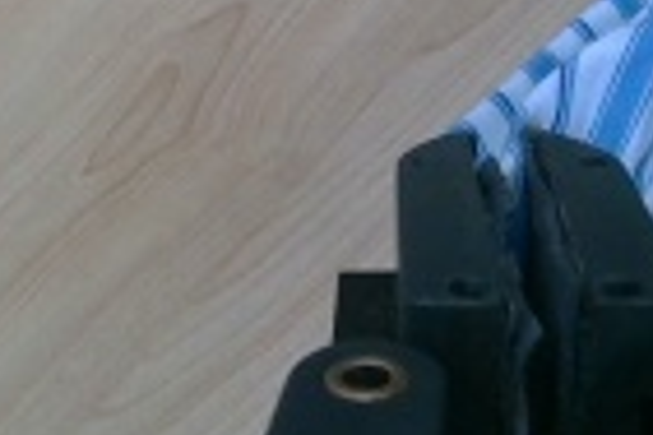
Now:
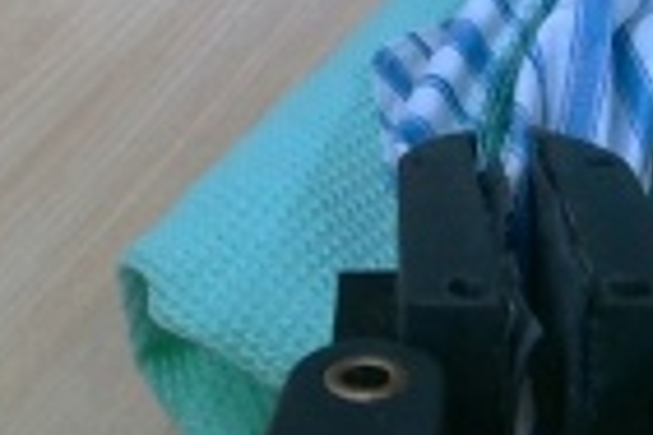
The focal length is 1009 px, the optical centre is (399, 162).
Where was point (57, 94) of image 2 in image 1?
[319, 241]
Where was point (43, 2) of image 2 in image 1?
[298, 134]
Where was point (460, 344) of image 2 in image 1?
on the gripper
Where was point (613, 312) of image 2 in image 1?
on the gripper
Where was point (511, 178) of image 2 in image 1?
on the gripper
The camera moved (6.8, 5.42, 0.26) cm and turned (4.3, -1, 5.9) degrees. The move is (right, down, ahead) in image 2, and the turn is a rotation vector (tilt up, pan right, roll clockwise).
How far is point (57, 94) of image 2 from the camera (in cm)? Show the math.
Match in image 1: (319, 241)
Lens distortion: small
With the camera's turn undone = (319, 241) rotated by (-4.3, 1, -5.9) degrees = (349, 325)
Parallax in x = 349 - 57 = 292 px
Pixels from centre = 349 - 399 = -50 px
Depth = (focal length * move right - pixels from centre * move ahead) / parallax = (1009 * 6.8 - (-50) * 0.26) / 292 = (6861.2 - (-13)) / 292 = 6874.2 / 292 = 23.5 cm
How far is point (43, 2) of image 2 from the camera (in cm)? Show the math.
Match in image 1: (298, 134)
Lens distortion: small
With the camera's turn undone = (298, 134) rotated by (-4.3, 1, -5.9) degrees = (317, 219)
Parallax in x = 317 - 43 = 274 px
Pixels from centre = 317 - 399 = -82 px
Depth = (focal length * move right - pixels from centre * move ahead) / parallax = (1009 * 6.8 - (-82) * 0.26) / 274 = (6861.2 - (-21.32)) / 274 = 6882.52 / 274 = 25.1 cm
